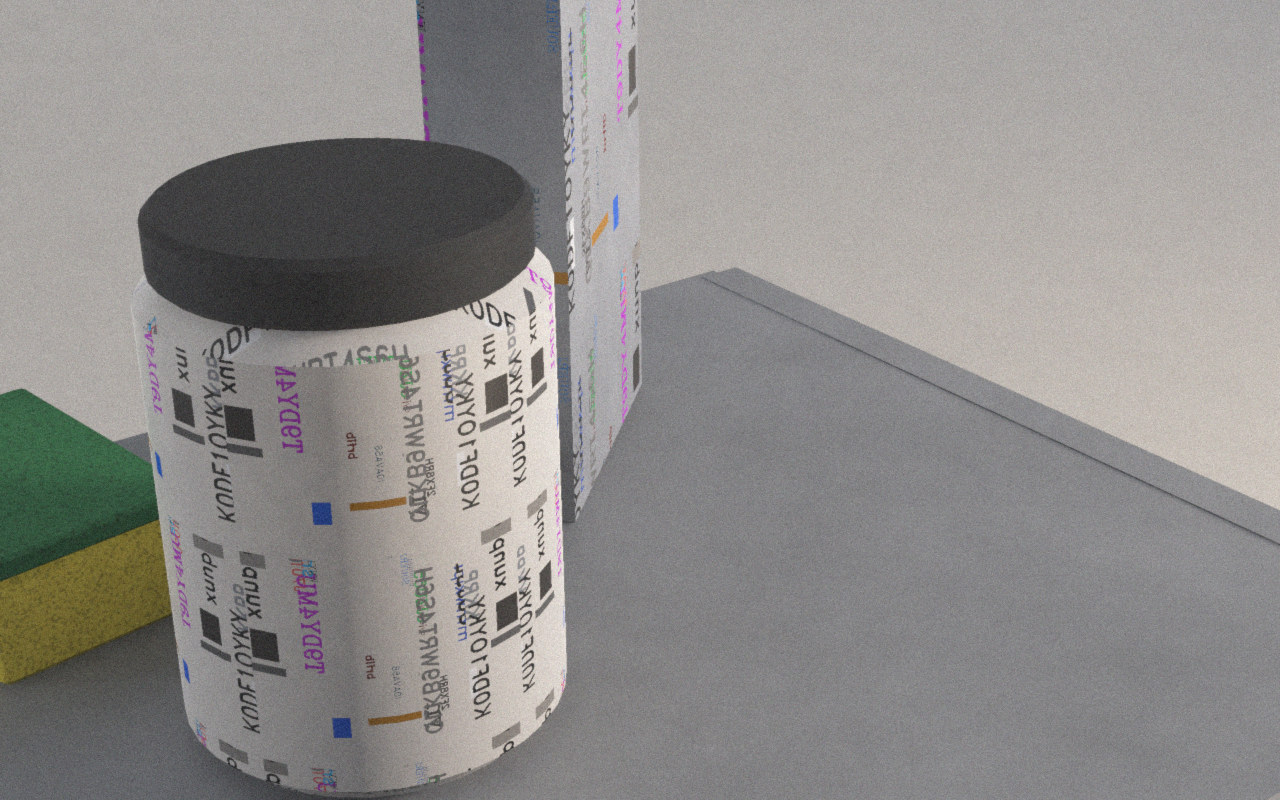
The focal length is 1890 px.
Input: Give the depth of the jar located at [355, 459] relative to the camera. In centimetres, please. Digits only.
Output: 37.3
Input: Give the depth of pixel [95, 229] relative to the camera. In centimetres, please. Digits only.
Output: 164.2
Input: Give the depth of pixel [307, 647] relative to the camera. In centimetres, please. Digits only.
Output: 39.2
